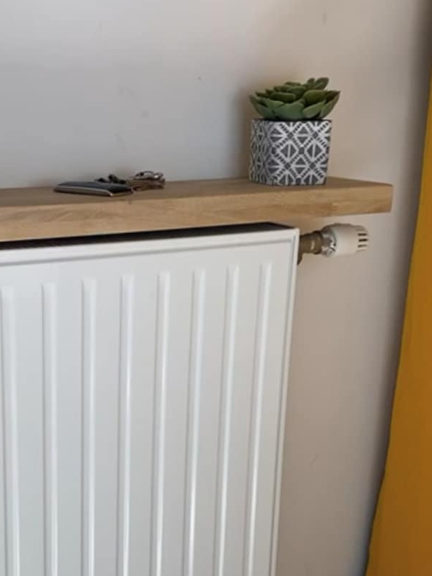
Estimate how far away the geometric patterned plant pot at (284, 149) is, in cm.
110.1
